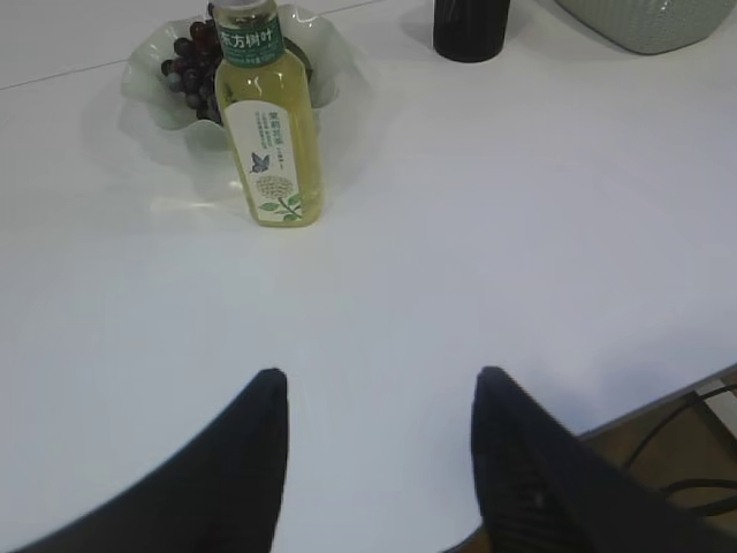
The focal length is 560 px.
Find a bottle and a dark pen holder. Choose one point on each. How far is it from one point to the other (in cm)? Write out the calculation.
Bottle: pixel (261, 91), depth ≈ 38.3 cm
Dark pen holder: pixel (469, 28), depth ≈ 60.3 cm
Offset in the image plane ≈ 22.1 cm
Depth offset = 60.3 - 38.3 = 22.0 cm
Total distance = sqrt(offset in the image plane^2 + depth offset^2) = sqrt(22.1^2 + 22.0^2) = 31.2 cm
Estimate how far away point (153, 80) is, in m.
0.56
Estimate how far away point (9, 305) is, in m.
0.44
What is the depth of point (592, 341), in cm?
40.4
